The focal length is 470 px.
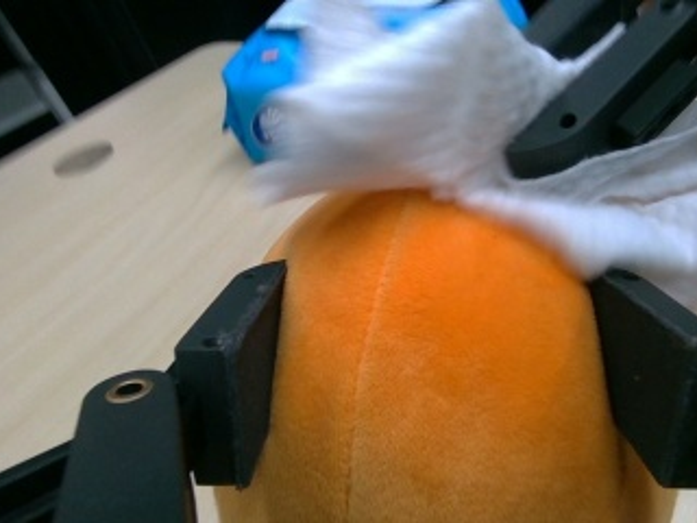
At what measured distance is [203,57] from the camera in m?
0.565

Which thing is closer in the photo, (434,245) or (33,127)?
(434,245)

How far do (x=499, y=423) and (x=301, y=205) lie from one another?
9.87 inches

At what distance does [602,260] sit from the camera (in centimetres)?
8.6

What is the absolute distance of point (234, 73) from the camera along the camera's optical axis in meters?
0.313

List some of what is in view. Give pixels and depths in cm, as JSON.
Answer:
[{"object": "orange plush toy", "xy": [443, 369], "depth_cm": 6.9}]

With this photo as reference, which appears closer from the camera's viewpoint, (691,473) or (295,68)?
(691,473)

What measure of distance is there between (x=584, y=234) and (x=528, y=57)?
0.113ft

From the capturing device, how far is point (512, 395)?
6.7 cm

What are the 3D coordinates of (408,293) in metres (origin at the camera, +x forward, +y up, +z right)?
(0.073, -0.005, 0.009)

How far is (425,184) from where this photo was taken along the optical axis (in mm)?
90

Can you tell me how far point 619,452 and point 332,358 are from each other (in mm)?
49

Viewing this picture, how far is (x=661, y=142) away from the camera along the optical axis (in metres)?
0.087

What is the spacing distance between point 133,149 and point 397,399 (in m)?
0.413

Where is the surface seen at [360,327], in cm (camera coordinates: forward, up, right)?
(7.4, -1.0, 0.2)

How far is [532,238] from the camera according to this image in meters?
0.091

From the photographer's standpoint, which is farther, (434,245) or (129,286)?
(129,286)

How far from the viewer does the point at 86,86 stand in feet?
6.042
